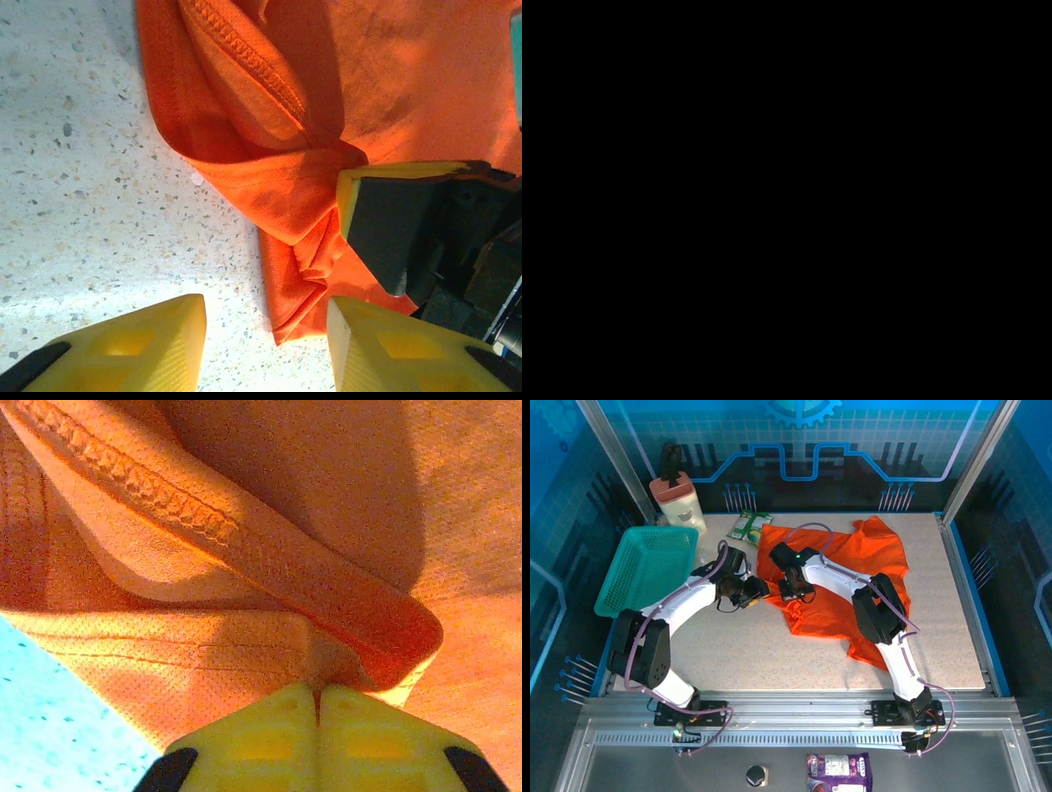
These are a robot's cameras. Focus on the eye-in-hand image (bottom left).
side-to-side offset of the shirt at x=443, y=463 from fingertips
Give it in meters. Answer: 0.033 m to the right.
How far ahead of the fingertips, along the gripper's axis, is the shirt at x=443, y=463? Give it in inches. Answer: ~1.5 in.
